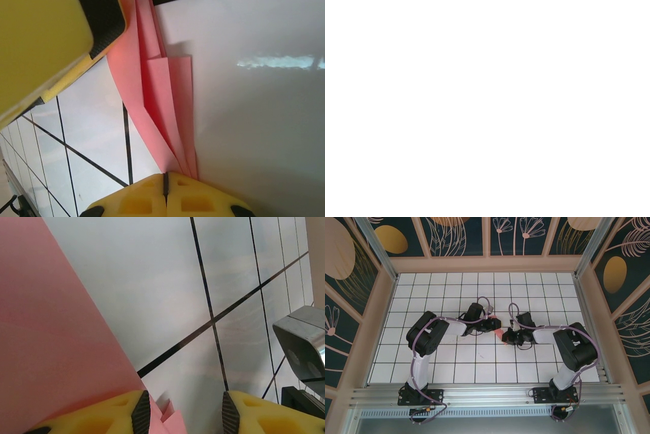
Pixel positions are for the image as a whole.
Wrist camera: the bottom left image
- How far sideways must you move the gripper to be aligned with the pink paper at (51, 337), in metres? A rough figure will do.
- left: 0.04 m
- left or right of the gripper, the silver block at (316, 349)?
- right
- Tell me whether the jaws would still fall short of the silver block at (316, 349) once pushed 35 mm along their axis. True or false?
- false
